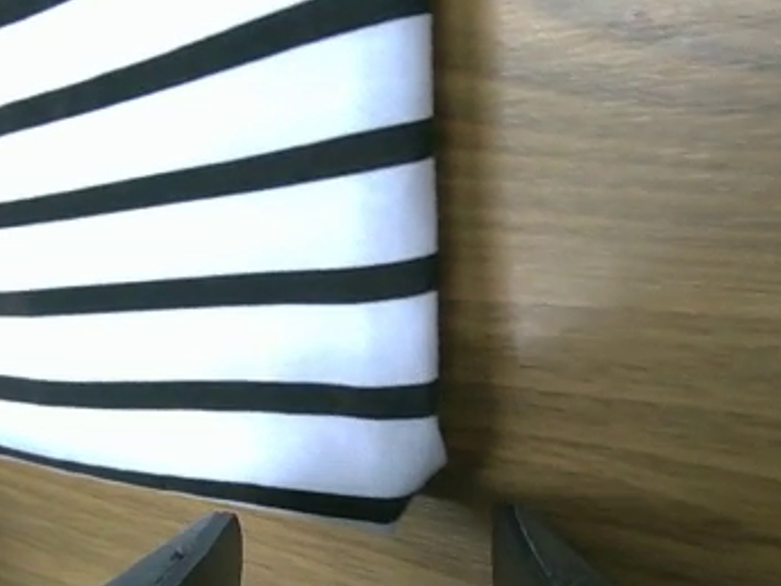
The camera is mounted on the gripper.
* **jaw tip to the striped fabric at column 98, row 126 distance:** 9 cm.
